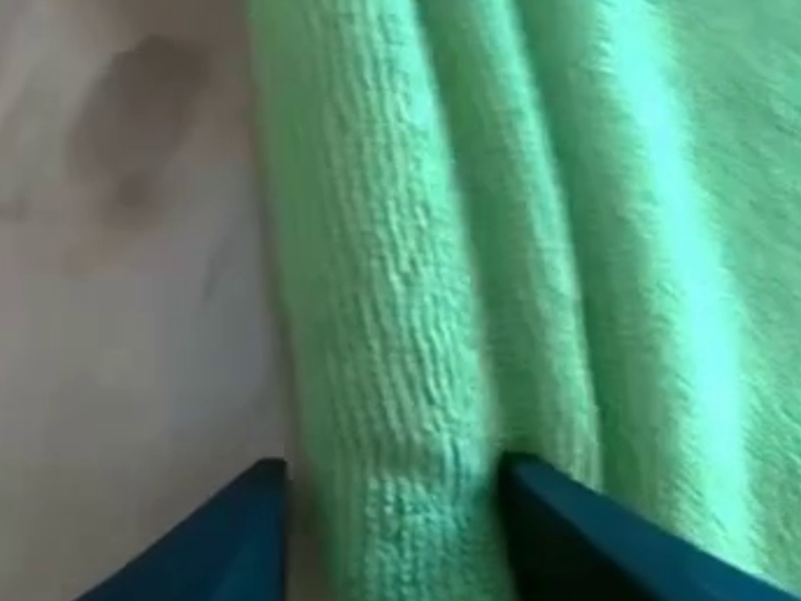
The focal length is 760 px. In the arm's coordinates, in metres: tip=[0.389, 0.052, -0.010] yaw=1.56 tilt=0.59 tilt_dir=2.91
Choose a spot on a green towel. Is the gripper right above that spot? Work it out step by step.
Green towel: at (671, 227)
Spot straight below the gripper: (406, 489)
Offset right in the picture ≈ 0.045 m
Offset up in the picture ≈ 0.042 m
Picture right, in the arm's axes = (cos(yaw), sin(yaw)) = (cos(1.56), sin(1.56)) = (0.011, 1.000)
Picture up, in the arm's axes = (-sin(yaw), cos(yaw)) = (-1.000, 0.011)
Move = offset right × picture right + offset up × picture up = 0.045 × (0.011, 1.000) + 0.042 × (-1.000, 0.011) = (-0.042, 0.045) m
Goal = tip + move = (0.389, 0.052) + (-0.042, 0.045) = (0.347, 0.097) m
Length of the move = √((-0.042)² + 0.045²) = 0.062 m
Lined up (within 0.02 m)? 0.062 ≥ 0.02, so no
